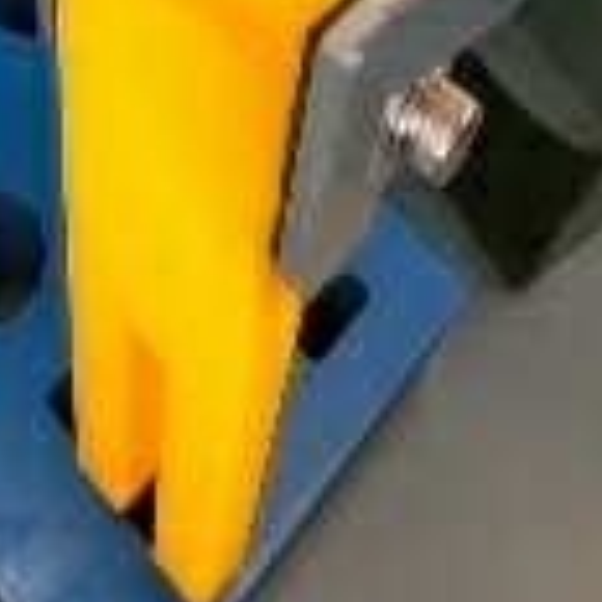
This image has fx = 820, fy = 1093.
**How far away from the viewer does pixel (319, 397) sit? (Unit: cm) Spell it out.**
twenty-eight centimetres

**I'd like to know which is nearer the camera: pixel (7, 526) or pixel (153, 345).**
pixel (153, 345)

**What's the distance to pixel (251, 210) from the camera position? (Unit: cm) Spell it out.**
thirteen centimetres

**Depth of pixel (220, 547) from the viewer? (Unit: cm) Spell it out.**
twenty-one centimetres

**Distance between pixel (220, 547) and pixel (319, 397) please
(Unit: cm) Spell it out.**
seven centimetres

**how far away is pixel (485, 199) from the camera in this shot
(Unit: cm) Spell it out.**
thirty-six centimetres

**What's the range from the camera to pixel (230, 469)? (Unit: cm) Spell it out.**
eighteen centimetres

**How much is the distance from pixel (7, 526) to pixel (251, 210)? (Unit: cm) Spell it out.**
fifteen centimetres

